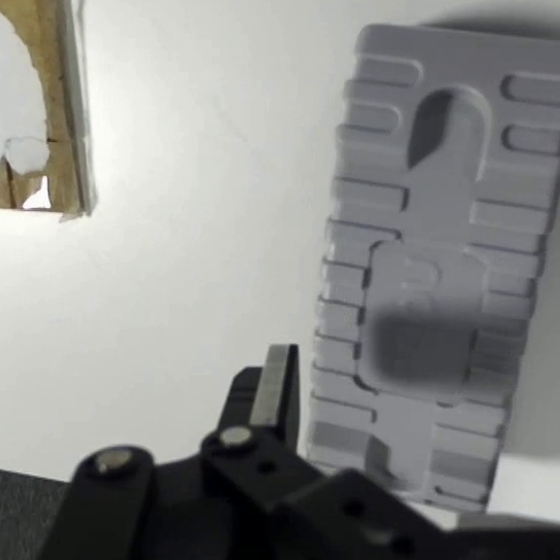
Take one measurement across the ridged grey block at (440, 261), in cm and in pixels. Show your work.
Actual span ≈ 5.1 cm
Edges: (327, 238), (537, 281)
Span in the image = √((537 - 327)² + (281 - 238)²) = 214 px
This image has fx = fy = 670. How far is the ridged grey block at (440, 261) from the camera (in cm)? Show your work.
Depth = focal length · actual span / span in the image = 670 · 5.1 / 214 = 16.0 cm
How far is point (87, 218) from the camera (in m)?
0.244
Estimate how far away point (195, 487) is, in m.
0.107
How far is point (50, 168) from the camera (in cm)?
23.7
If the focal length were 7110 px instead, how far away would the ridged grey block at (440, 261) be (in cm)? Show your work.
Depth = focal length · actual span / span in the image = 7110 · 5.1 / 214 = 169.4 cm
